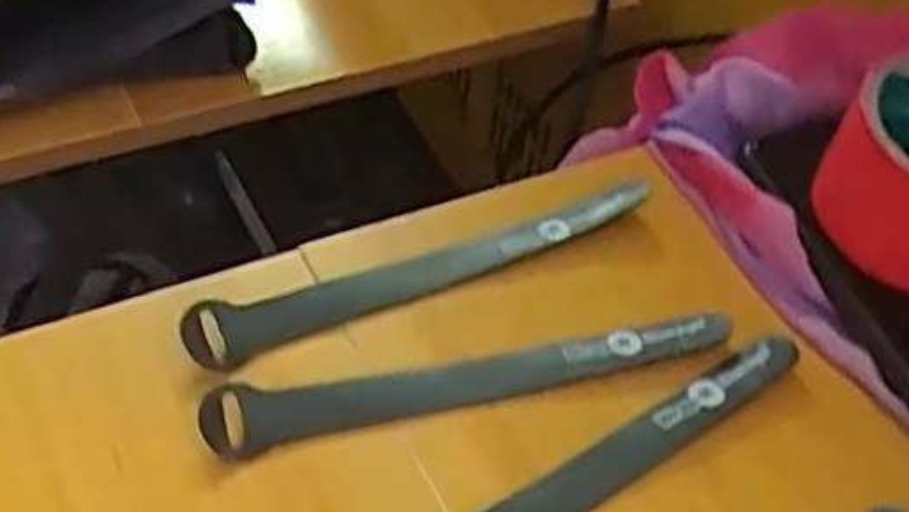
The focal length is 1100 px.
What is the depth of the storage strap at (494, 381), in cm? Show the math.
Edges: (198, 421), (723, 340)
Physical size ≈ 19.3 cm
Apparent size = √((723 − 198)² + (421 − 340)²) = 531 px
Distance from the camera = focal length × physical size / apparent size = 1100 × 19.3 / 531 = 40.0 cm
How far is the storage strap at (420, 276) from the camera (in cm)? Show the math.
Edges: (180, 336), (637, 207)
Physical size ≈ 18.4 cm
Apparent size = √((637 − 180)² + (336 − 207)²) = 475 px
Distance from the camera = focal length × physical size / apparent size = 1100 × 18.4 / 475 = 42.6 cm
